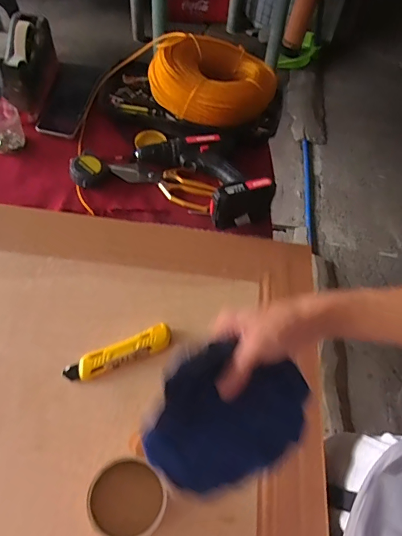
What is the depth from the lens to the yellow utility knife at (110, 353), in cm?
56.0
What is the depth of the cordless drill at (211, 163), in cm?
73.5
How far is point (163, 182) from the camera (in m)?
0.76
